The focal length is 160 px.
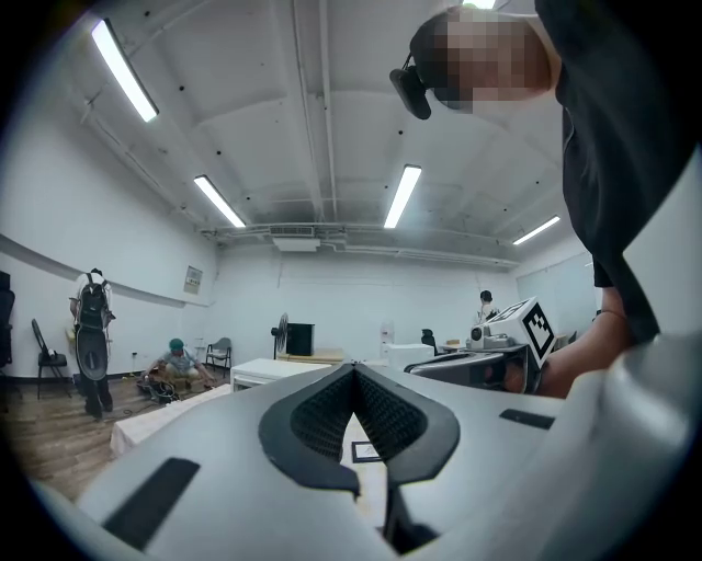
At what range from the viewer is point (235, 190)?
243.2cm

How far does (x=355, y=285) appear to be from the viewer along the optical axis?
11.890 feet

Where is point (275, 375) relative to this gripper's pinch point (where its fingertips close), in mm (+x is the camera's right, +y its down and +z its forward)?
(-313, 324, 473)

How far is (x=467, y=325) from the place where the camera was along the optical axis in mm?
3364

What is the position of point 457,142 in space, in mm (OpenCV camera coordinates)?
(1560, -2046, 1738)

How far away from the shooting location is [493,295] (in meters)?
3.551

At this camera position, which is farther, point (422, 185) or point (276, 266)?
point (276, 266)

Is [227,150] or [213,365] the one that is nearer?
[227,150]

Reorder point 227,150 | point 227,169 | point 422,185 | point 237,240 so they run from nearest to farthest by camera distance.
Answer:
point 227,150 < point 227,169 < point 422,185 < point 237,240

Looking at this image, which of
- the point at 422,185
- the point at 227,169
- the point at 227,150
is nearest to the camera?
the point at 227,150

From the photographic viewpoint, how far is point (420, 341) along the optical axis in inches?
130.16

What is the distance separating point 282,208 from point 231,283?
217.7 cm

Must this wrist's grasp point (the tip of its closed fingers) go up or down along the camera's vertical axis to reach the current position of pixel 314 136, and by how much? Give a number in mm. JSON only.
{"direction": "up", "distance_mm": 2082}

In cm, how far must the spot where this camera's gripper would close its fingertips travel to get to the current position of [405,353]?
172.6

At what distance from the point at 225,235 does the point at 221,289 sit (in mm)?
1343

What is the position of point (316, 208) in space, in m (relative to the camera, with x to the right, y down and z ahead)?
(-0.680, -1.439, 3.033)

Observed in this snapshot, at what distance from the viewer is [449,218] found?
3.507m

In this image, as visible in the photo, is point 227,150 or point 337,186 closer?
point 227,150

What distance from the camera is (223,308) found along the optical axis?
10.921ft

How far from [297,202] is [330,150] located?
1.386 meters

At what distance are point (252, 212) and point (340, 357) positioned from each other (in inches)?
134.31

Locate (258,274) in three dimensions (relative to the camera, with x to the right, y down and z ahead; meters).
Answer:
(-2.198, -0.183, 3.610)

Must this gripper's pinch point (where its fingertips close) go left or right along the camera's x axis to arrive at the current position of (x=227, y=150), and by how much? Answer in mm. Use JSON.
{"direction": "left", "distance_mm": 1799}

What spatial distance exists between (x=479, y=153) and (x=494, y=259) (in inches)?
101.49

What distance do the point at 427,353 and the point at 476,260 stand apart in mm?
3156

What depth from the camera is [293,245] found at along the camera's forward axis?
3.399 metres

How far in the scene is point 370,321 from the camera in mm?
3420
